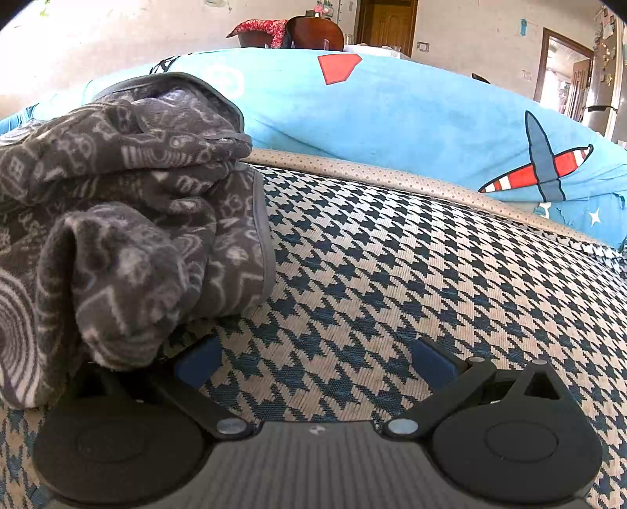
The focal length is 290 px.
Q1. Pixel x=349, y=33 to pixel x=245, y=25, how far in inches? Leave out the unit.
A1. 74.5

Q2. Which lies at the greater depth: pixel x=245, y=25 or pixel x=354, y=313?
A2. pixel x=245, y=25

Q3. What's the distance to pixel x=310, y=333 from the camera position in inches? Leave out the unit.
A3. 6.1

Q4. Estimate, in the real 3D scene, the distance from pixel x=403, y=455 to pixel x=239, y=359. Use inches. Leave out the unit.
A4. 4.2

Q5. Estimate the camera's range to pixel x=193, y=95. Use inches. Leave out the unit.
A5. 7.6

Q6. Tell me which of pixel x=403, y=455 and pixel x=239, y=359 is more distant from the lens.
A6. pixel x=239, y=359

